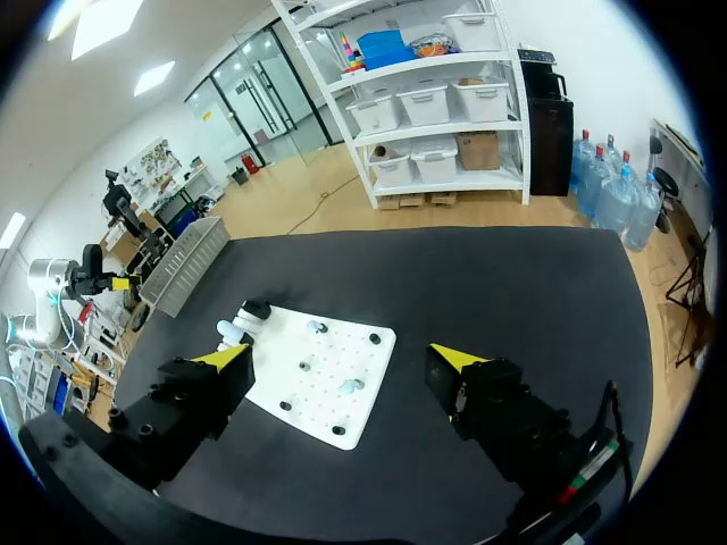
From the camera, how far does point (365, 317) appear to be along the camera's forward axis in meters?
0.32

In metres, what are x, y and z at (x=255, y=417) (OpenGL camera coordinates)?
(-0.132, -0.215, -0.270)

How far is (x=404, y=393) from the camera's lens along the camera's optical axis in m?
0.23

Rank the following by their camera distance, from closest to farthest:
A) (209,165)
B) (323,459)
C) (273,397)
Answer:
(323,459)
(273,397)
(209,165)

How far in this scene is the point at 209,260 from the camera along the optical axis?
62.0 cm

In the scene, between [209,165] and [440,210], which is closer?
[440,210]

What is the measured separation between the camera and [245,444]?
0.24 meters

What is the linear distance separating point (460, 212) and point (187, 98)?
5125mm

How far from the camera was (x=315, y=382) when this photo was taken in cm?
27.6

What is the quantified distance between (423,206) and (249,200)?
2538mm

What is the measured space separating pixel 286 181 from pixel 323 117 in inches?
46.55

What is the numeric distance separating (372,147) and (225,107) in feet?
11.97

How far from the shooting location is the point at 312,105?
2966 millimetres

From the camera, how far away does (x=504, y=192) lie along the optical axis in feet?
4.57

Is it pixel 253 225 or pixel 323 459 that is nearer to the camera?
pixel 323 459

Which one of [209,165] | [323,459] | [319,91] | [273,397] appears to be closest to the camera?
[323,459]

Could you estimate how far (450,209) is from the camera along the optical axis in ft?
4.95

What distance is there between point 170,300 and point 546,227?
836 millimetres

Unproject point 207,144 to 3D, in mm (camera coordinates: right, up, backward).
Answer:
(-2881, 2450, -3834)

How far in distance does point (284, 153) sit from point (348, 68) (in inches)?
122.08

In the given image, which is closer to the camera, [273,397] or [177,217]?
[273,397]

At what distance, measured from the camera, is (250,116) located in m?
3.38

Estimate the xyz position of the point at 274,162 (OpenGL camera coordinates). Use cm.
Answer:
(-139.7, 191.5, -408.5)
